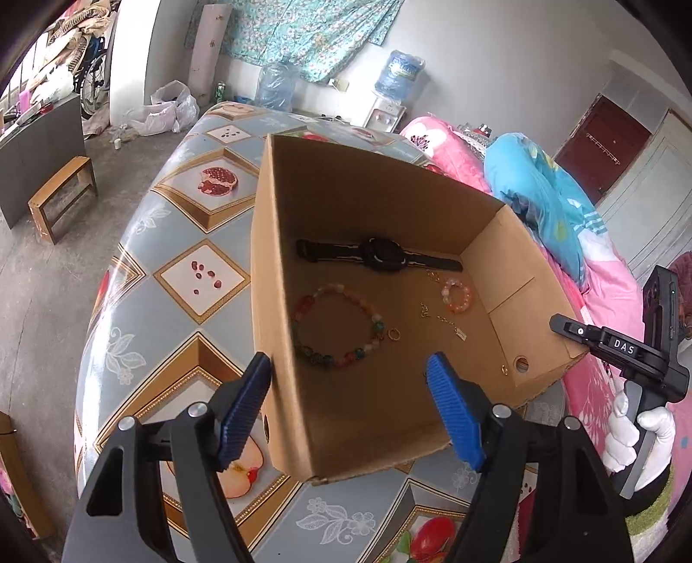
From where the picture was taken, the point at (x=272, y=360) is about 0.112m away.
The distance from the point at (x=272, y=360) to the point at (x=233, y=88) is 2.080m.
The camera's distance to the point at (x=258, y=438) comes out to 0.157m.
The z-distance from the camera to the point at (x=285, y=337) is 0.097m.
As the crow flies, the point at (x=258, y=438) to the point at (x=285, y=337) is 0.110m.
